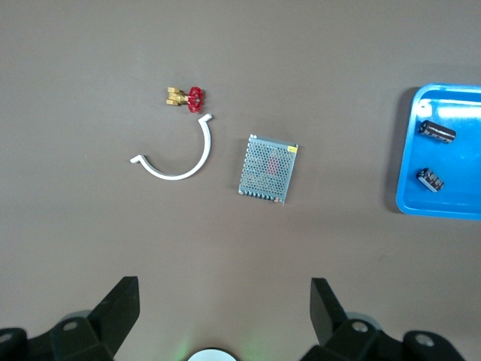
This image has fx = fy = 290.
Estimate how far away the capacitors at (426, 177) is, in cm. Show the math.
Physical span ≈ 5.5 cm
Opposite edges: (419, 171), (440, 189)
Span in the image = √((440 − 419)² + (189 − 171)²) = 28 px
Distance = focal length × physical span ÷ span in the image = 290 × 5.5 ÷ 28 = 57.0 cm
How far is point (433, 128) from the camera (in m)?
0.573
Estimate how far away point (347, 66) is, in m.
0.588
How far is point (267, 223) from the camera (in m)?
0.654
